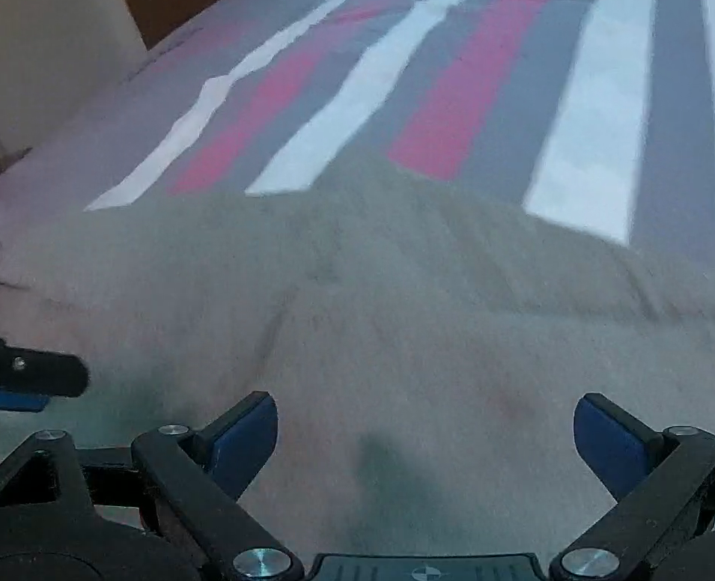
<question>Please report the distance between the lens and pixel <636, 218>. Use mm.</question>
<answer>235 mm</answer>
<question>Quick one: depth of the bed sheet at <644, 77>? Use mm.</question>
<answer>311 mm</answer>
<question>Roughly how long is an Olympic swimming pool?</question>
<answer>An Olympic swimming pool is 50 metres long.</answer>
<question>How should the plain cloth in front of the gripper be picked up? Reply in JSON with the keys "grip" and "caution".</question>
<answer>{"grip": "pinch a raised fold between the fingers", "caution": "lift slowly so the cloth does not snag or drag other fabric"}</answer>
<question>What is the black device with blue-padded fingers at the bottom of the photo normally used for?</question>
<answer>It is a gripper, normally used for grasping and holding objects.</answer>
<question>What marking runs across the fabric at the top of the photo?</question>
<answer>It has stripes of white, pink and greyish purple.</answer>
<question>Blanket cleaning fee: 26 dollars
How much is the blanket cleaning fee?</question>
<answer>The blanket cleaning fee is 26 dollars.</answer>
